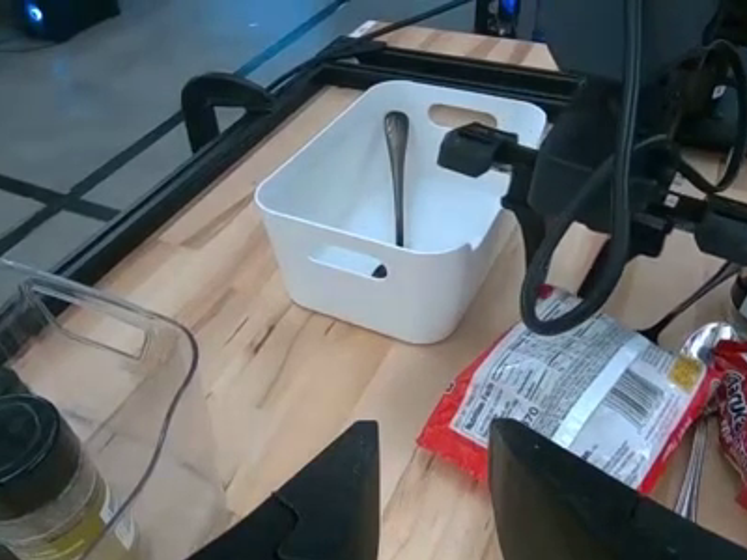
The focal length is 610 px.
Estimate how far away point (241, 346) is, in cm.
39.9
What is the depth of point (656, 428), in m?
0.293
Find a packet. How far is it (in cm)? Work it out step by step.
Position in the image: (589, 383)
Edges: (473, 363), (665, 459)
Span in pixels = √((665 - 473)² + (459 - 363)²) = 215 px
Physical span ≈ 10.5 cm
Distance = focal length × physical span / span in pixels = 610 × 10.5 / 215 = 29.8 cm
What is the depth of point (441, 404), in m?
0.331
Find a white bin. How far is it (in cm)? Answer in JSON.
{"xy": [322, 198], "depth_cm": 43.9}
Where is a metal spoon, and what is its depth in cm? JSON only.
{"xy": [716, 333], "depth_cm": 35.7}
